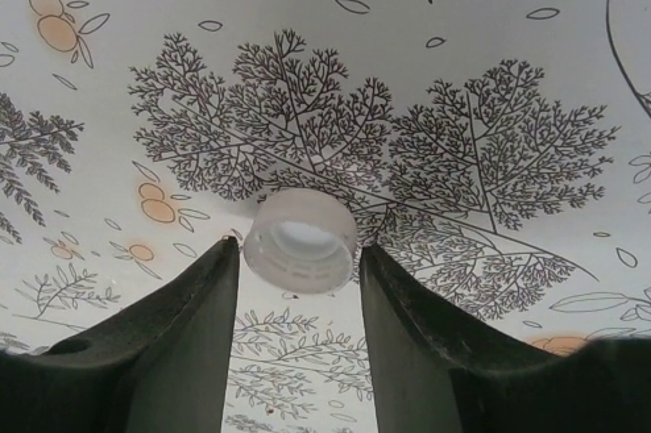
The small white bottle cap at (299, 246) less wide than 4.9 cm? yes
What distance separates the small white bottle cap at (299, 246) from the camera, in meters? about 0.155 m
